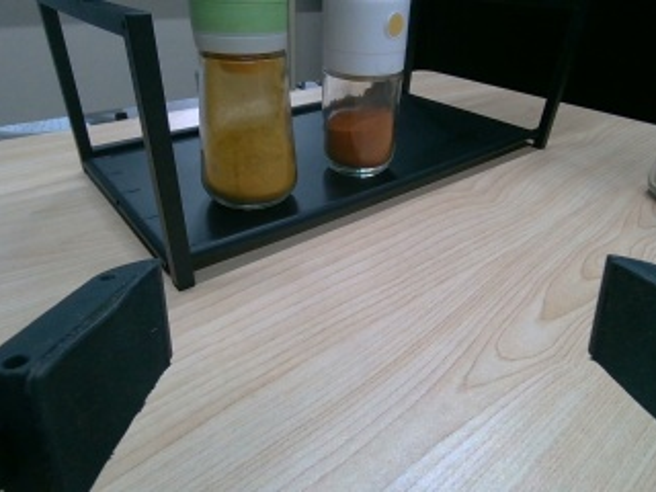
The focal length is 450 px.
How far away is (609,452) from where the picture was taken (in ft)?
0.590

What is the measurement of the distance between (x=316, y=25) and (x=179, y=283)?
5.940 feet

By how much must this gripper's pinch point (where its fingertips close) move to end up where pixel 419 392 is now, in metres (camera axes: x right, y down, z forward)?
(0.031, 0.060, 0.090)

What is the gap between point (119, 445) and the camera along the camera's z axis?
0.177m

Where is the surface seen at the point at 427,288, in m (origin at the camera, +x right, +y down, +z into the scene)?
(0.060, 0.025, 0.268)

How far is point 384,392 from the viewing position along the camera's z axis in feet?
0.667

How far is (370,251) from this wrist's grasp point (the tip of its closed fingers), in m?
0.188

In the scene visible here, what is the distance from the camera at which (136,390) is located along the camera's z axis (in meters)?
0.080

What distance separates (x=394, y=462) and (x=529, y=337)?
107 millimetres

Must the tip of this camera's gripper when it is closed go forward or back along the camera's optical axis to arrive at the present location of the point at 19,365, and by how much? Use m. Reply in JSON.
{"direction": "back", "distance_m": 0.054}

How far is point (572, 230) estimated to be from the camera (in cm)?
32.8

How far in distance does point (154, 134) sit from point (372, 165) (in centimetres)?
19.7

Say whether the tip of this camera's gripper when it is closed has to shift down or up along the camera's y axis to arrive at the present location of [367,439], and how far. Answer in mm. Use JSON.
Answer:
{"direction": "down", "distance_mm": 72}

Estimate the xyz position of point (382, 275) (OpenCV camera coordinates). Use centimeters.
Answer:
(3.4, 1.9, 27.8)

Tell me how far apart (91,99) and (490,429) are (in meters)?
1.664

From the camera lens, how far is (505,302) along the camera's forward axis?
0.258 metres

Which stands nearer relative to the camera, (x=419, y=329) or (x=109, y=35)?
(x=419, y=329)

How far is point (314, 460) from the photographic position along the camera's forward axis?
6.92 inches

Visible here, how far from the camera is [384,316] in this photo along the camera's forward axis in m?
0.246

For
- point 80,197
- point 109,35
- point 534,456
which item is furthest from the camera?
point 109,35

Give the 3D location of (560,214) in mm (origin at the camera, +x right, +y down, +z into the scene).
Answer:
(185, -25, 350)

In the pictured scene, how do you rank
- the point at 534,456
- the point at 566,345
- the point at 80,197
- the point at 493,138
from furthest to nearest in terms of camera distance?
the point at 493,138, the point at 80,197, the point at 566,345, the point at 534,456

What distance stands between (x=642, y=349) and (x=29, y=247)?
0.337 metres

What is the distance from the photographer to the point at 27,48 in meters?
1.317

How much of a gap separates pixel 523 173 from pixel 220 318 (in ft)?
1.037

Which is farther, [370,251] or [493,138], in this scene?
[493,138]

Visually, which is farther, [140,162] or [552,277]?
[140,162]
